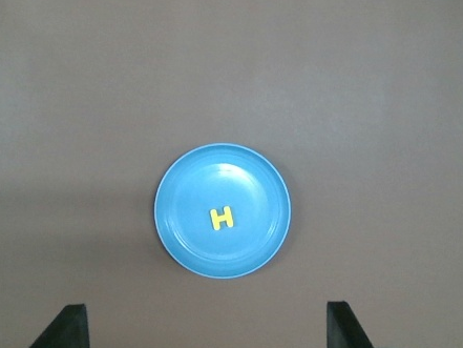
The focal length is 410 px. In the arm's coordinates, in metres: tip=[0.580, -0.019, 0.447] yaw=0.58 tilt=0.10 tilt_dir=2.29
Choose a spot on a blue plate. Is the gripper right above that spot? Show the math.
Blue plate: pixel (223, 206)
Going straight down, the gripper lands at: (229, 195)
Error right in the image ≈ -0.010 m
Error up in the image ≈ -0.016 m
Image right, in the arm's axes = (cos(yaw), sin(yaw)) = (cos(0.58), sin(0.58)) = (0.836, 0.548)
Image up, in the arm's axes = (-sin(yaw), cos(yaw)) = (-0.548, 0.836)
Move = error right * image right + error up * image up = -0.010 * (0.836, 0.548) + (-0.016) * (-0.548, 0.836) = (0.000, -0.019) m
Target = tip + move = (0.580, -0.019) + (0.000, -0.019) = (0.580, -0.038) m
Distance to move = sqrt(0.000^2 + (-0.019)^2) = 0.019 m
Lined up (within 0.02 m)? 0.019 < 0.02, so yes
